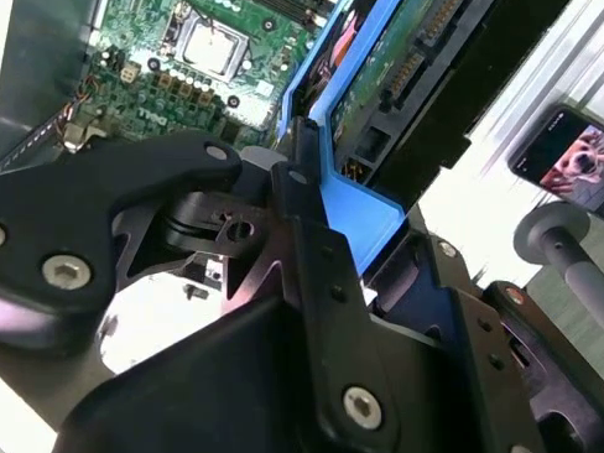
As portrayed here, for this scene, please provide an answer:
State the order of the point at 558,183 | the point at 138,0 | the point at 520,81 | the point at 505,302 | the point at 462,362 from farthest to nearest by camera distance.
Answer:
the point at 558,183 → the point at 520,81 → the point at 138,0 → the point at 505,302 → the point at 462,362

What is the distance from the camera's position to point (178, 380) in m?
0.066

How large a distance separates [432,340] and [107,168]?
0.228 ft

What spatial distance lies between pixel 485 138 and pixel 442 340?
0.416m

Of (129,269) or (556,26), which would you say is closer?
(129,269)

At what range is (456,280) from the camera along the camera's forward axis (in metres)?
0.115

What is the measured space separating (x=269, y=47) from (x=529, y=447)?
1.261 ft

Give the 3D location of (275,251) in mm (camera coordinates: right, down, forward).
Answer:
(-5, 5, 97)

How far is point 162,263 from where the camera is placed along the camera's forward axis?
0.342 ft

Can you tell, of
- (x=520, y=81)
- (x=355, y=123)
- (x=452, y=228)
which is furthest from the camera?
(x=452, y=228)

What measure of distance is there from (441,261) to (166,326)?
54.9 cm

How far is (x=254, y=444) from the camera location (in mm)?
63

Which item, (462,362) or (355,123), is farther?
(355,123)

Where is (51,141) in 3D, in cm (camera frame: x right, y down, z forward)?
(-21.4, -7.3, 41.7)

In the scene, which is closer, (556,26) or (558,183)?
(556,26)

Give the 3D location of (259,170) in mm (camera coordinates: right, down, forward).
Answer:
(-10, -14, 120)

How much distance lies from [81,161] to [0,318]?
3.4 cm

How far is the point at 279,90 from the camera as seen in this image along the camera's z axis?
42.8cm

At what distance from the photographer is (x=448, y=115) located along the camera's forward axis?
12.6 centimetres

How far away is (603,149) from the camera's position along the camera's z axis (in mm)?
461

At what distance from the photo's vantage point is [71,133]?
1.395ft

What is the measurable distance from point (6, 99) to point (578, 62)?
18.04 inches

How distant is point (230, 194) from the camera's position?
0.109 m
